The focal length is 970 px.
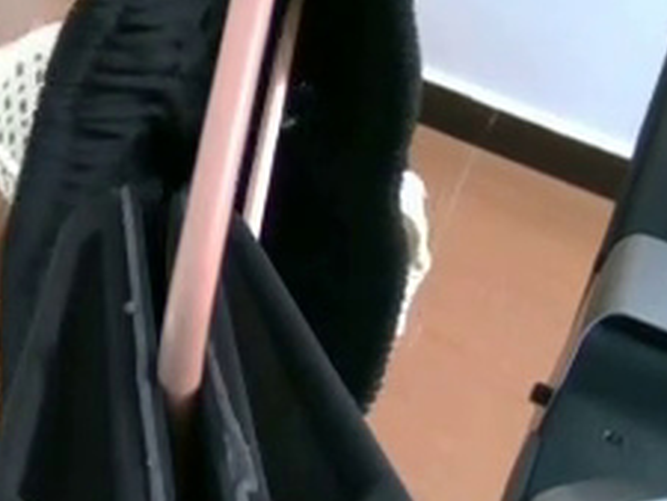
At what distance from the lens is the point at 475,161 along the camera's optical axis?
67.51 inches

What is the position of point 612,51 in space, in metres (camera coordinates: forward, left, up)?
(1.558, -0.388, 0.290)

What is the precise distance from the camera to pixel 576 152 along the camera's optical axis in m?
1.665

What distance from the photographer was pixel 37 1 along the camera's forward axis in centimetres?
166.2

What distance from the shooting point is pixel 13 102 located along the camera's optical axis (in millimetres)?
1178

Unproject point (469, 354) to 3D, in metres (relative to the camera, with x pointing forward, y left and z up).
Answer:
(1.470, -0.182, -0.149)

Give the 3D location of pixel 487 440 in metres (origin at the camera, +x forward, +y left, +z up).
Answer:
(1.387, -0.195, -0.256)

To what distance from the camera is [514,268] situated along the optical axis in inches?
62.53

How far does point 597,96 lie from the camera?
5.299 feet

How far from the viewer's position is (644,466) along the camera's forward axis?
0.435m

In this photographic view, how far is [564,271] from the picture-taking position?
160.7cm

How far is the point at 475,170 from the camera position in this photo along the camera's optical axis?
5.578ft
